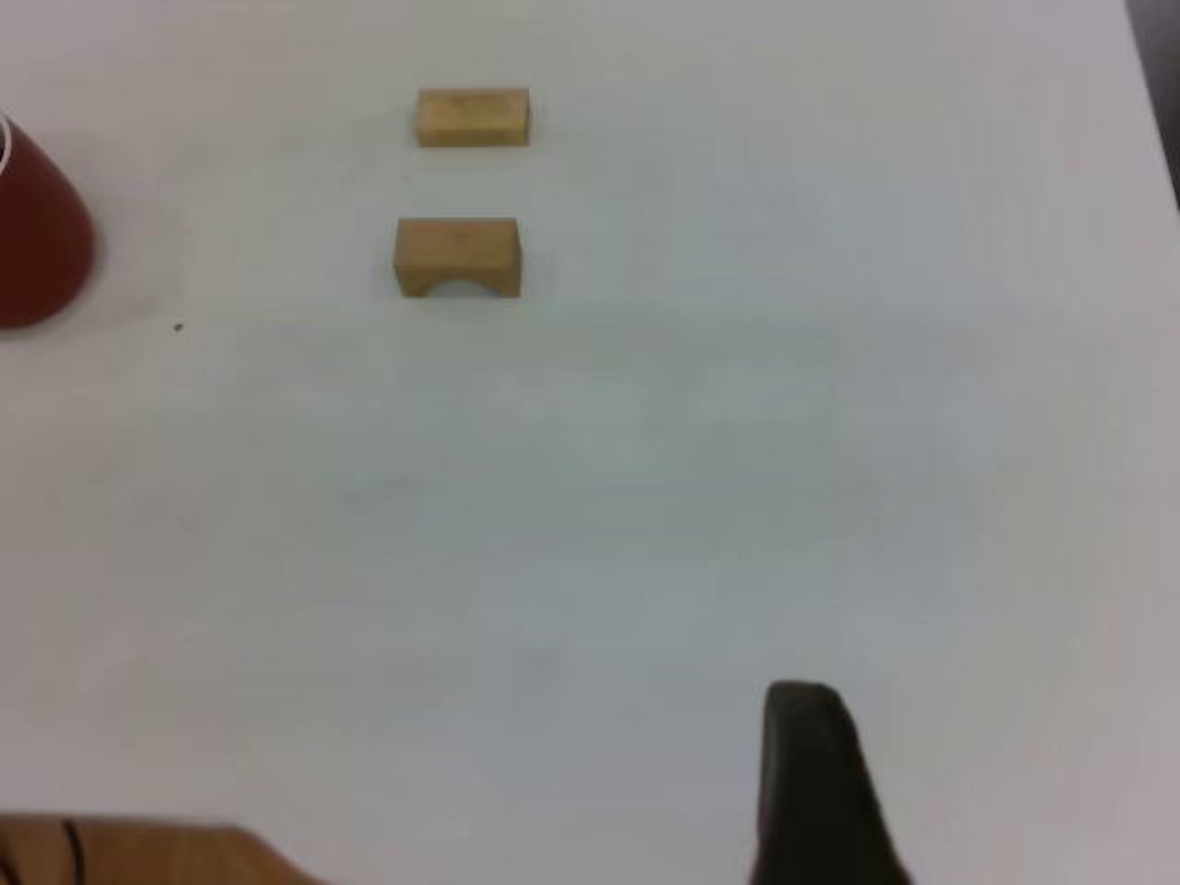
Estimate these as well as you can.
The range from the camera to the flat block at pixel (471, 117) is 0.616 m.
The true width of the flat block at pixel (471, 117) is 0.033 m.
Based on the photo, the length of the flat block at pixel (471, 117) is estimated at 0.063 m.
The distance between the lens and the arched block at pixel (460, 255) is 0.554 m.
